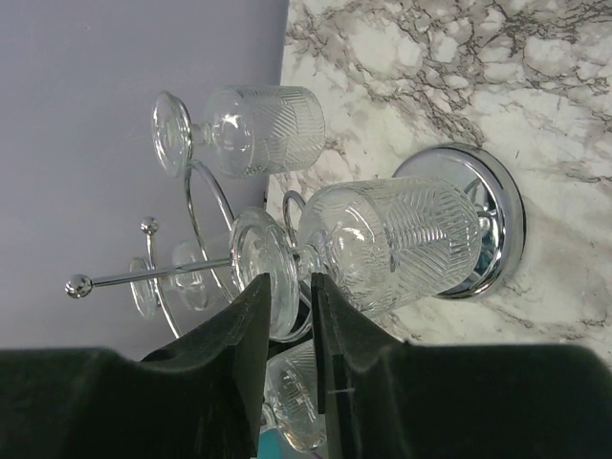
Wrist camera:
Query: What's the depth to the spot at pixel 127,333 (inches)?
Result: 28.3 in.
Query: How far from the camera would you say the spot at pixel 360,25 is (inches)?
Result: 16.4 in.
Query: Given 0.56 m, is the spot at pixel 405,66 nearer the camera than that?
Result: Yes.
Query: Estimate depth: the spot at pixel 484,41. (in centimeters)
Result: 30.4 cm.
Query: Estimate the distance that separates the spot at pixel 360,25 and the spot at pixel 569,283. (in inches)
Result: 13.2 in.
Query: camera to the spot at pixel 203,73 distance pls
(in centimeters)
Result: 56.3 cm.
